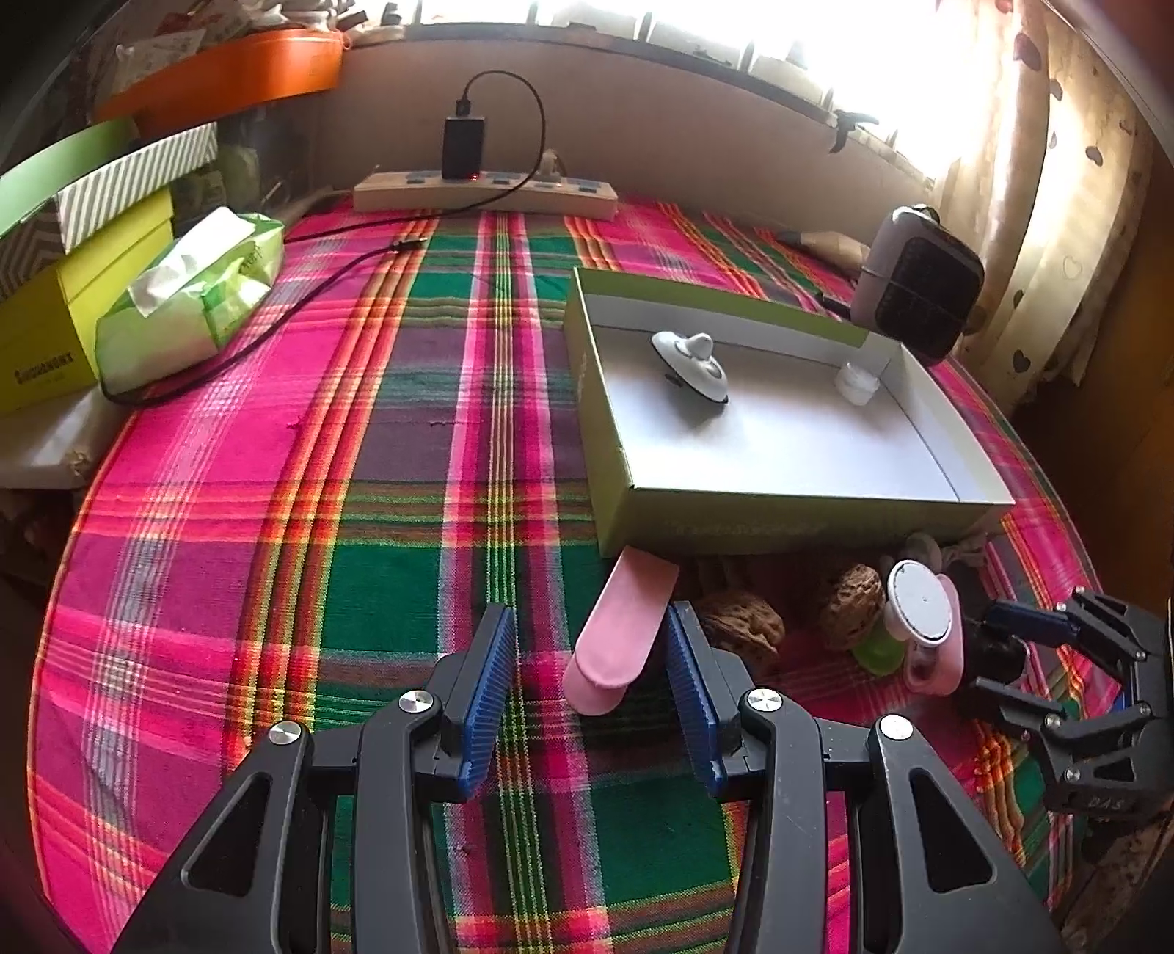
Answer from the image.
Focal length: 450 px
<question>The pink clip @ <613, 647> width?</question>
<answer>I'd estimate 1.8 centimetres.</answer>
<question>Measure how far the white round gadget @ <690, 359> and the green-sided box @ <789, 465> are from each other.</question>
<answer>Around 6.7 centimetres, point to point.</answer>
<question>Which is farther from the spot the photo was taken from, the power strip or the white round gadget @ <690, 359>?</question>
<answer>It would be the power strip.</answer>
